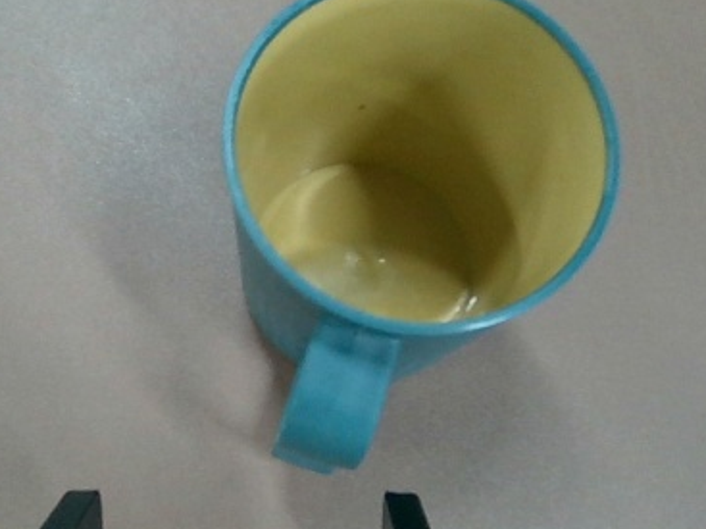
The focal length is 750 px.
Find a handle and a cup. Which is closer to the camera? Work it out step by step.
Handle: at (339, 395), depth ≈ 14.8 cm
Cup: at (420, 141), depth ≈ 23.0 cm
Compare the depths: 14.8 < 23.0
Closer to the camera: handle
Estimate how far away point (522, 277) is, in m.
0.192
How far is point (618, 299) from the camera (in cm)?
24.6
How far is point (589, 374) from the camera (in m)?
0.238
